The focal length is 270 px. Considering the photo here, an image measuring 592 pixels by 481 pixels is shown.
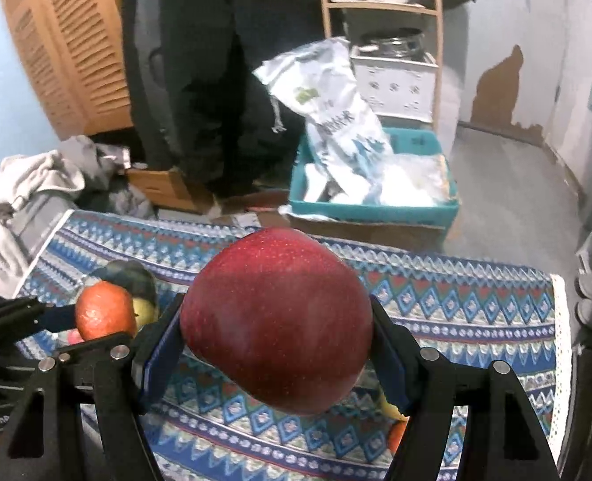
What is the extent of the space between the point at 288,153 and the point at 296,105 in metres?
0.18

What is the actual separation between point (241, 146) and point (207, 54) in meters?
0.28

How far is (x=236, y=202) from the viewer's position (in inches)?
34.71

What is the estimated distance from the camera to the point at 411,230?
1.730ft

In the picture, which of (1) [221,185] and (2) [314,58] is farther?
(1) [221,185]

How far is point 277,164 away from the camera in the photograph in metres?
0.70

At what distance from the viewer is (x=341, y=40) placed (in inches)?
18.17

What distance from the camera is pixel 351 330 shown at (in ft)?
0.29

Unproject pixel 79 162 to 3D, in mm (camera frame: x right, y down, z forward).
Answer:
(-742, -262, 694)

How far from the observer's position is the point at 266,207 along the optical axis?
834 mm

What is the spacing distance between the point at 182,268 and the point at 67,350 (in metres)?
0.36

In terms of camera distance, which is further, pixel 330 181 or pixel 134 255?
pixel 330 181

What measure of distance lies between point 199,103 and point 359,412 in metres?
0.63

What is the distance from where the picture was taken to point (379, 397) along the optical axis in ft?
0.97

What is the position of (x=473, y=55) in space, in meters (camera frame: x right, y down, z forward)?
(0.952, -0.933, 0.940)

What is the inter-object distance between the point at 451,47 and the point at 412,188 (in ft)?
2.20

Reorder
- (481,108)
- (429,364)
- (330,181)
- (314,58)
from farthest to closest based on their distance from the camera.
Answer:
(481,108) > (330,181) > (314,58) > (429,364)

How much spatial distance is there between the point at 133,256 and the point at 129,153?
73.0 centimetres

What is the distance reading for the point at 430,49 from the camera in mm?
575

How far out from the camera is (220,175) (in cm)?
67.3

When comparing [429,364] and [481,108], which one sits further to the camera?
[481,108]

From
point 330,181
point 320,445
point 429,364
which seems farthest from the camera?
point 330,181

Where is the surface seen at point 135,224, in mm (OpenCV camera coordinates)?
(-340, -31, 508)
